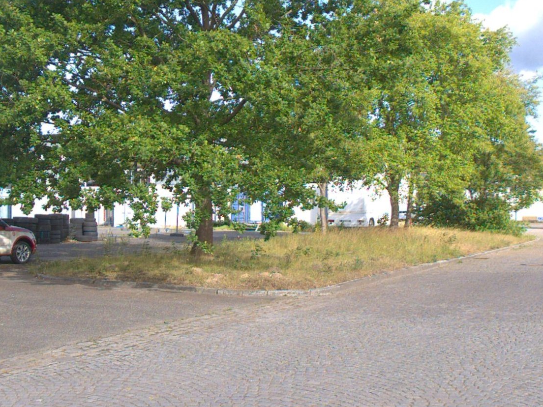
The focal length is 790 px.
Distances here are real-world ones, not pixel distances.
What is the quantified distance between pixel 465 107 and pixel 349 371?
85.8ft

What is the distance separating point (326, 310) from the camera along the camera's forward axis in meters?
12.7

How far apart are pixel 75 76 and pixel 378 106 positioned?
16642 mm

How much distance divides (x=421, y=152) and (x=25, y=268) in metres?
17.3

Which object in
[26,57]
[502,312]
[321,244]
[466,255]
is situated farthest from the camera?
[466,255]

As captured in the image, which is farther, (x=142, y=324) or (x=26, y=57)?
(x=26, y=57)

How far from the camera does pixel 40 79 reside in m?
15.0

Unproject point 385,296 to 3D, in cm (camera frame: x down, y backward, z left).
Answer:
(164, -1486, -209)

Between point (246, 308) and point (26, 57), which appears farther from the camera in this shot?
point (26, 57)

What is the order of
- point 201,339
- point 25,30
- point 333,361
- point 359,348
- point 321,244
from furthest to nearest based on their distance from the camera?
point 321,244, point 25,30, point 201,339, point 359,348, point 333,361

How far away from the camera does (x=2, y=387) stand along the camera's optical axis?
6.82 meters

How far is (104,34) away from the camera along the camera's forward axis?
670 inches

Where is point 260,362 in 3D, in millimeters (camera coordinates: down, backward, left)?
(1545, -8100, 109)

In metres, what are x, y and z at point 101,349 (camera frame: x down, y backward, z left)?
(1.57, -8.84, 1.92)

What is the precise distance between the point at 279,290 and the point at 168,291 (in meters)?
2.13

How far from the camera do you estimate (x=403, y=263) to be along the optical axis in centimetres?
2145

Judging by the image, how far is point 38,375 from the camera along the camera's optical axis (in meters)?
7.29

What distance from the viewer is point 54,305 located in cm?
1233

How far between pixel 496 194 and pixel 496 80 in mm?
5256

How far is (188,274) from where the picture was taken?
16110mm

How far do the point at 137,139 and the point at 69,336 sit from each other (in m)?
4.46

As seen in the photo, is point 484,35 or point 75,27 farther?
point 484,35

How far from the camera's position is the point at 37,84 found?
14.8m
